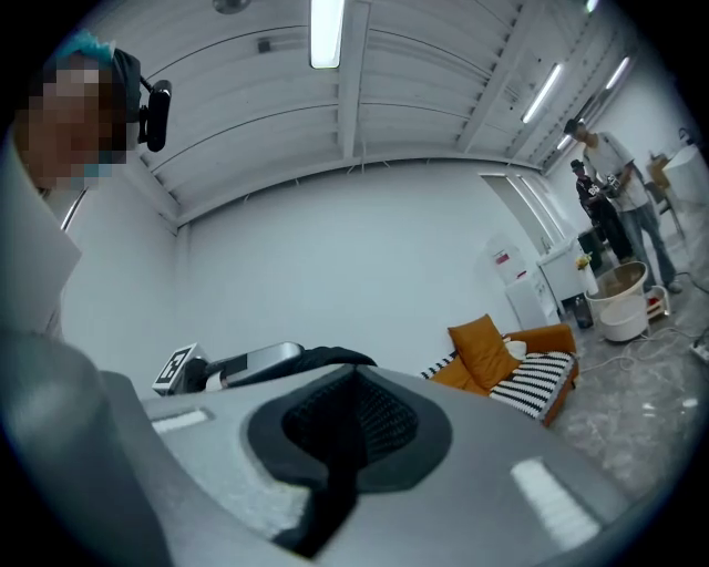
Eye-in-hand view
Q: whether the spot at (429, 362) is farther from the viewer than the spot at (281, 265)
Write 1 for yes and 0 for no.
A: 0
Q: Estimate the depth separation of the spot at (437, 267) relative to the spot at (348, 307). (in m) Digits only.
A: 0.21
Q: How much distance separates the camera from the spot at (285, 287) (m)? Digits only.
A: 1.37
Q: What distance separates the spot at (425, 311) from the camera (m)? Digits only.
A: 1.40
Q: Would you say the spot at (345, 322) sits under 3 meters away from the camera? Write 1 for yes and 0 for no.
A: 1
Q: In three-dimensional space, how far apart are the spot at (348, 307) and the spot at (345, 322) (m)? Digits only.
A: 0.13
